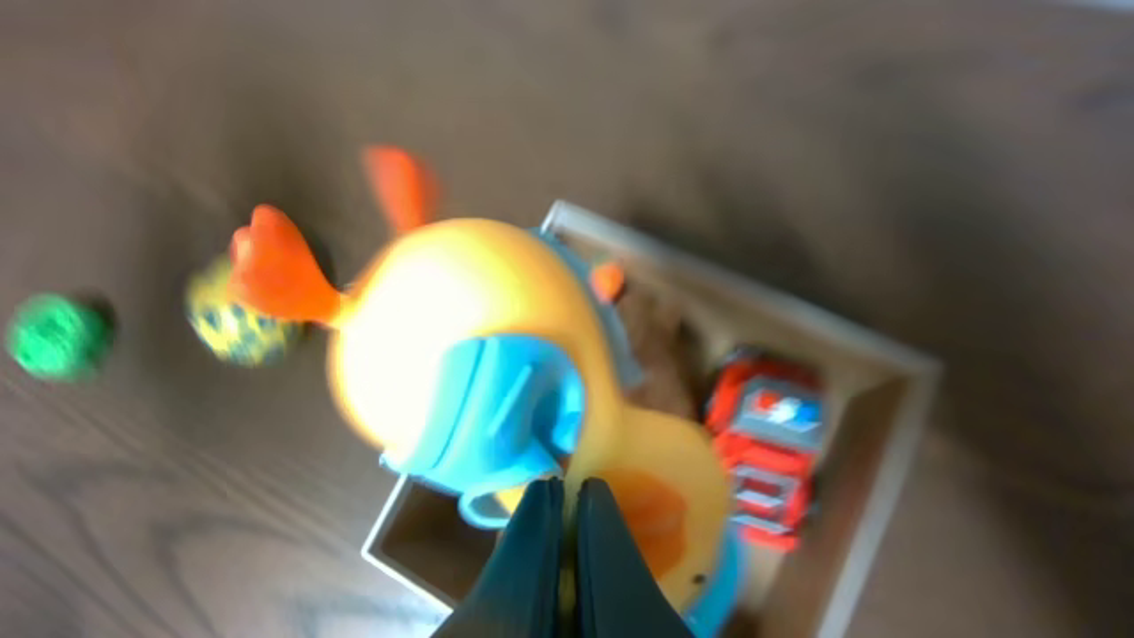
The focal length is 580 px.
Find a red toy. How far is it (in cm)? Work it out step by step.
Position in the image: (766, 408)
Edges: (742, 532), (779, 359)
Apparent size = sqrt((779 - 742)^2 + (532 - 359)^2) = 177 px
Real size ≈ 8.7 cm
Depth = focal length * real size / apparent size = 580 * 8.7 / 177 = 28.5 cm
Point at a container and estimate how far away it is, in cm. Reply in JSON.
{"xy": [422, 548], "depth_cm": 29.1}
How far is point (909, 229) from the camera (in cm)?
35.4
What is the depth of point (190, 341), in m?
0.40
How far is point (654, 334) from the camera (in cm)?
33.9
